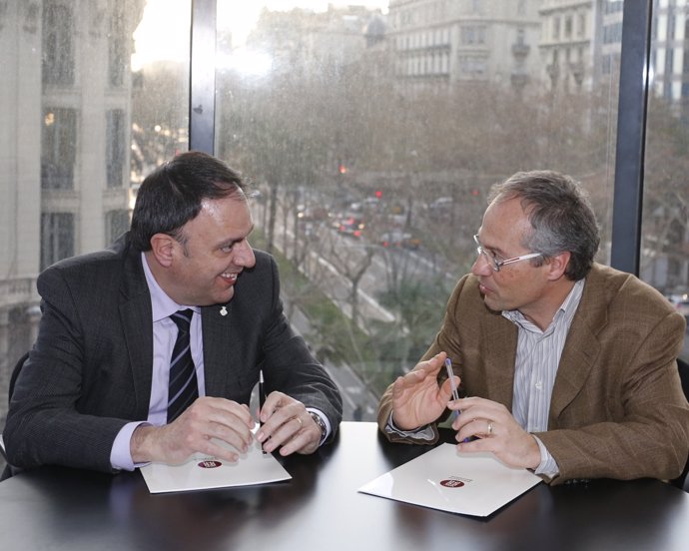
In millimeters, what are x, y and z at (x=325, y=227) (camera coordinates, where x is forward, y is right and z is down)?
(4066, -88, -219)

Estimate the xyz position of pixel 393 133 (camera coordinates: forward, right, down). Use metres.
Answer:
(4.00, 0.22, -0.63)

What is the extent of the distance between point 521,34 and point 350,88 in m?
0.80

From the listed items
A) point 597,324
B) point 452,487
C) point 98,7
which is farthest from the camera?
point 98,7

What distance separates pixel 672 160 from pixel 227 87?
1.95 meters

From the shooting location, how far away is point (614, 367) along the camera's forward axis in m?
2.48

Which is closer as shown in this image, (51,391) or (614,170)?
(51,391)

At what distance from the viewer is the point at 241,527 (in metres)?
1.78

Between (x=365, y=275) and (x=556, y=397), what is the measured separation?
1.70m

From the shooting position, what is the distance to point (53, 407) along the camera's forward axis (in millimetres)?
2303

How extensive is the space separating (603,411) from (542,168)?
1.76 meters

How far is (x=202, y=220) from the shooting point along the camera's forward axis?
2551mm

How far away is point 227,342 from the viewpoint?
2.71m

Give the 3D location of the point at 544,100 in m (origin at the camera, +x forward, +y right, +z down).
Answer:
(4.02, 0.89, -0.78)

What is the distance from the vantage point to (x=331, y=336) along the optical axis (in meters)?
4.14

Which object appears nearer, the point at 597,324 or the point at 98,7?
the point at 597,324

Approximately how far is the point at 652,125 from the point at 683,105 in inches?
6.4

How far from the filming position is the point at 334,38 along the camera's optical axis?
3.94m

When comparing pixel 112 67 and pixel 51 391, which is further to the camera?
pixel 112 67

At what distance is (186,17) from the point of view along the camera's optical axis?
379cm

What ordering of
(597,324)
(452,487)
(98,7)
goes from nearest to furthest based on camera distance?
(452,487) < (597,324) < (98,7)

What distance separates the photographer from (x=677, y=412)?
2305 millimetres

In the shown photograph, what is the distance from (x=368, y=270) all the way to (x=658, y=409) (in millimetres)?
1954
